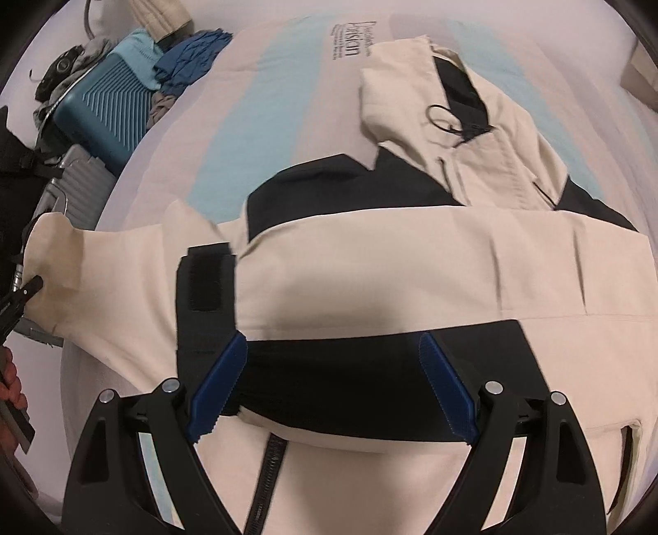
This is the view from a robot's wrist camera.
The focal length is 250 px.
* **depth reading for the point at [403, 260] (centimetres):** 17
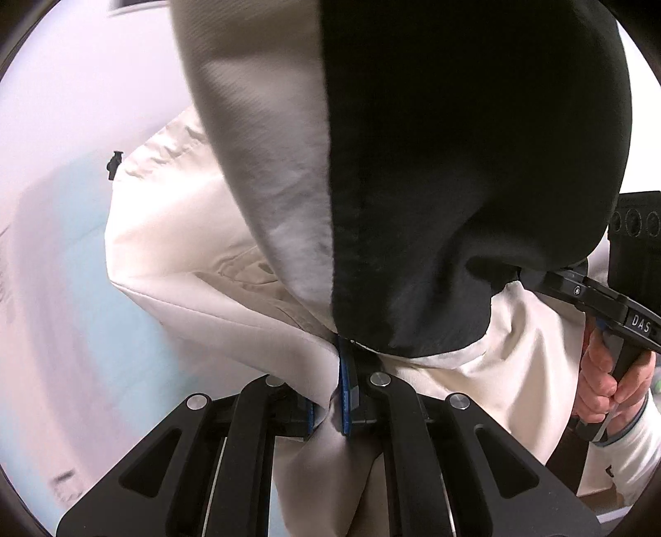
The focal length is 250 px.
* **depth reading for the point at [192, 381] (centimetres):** 26
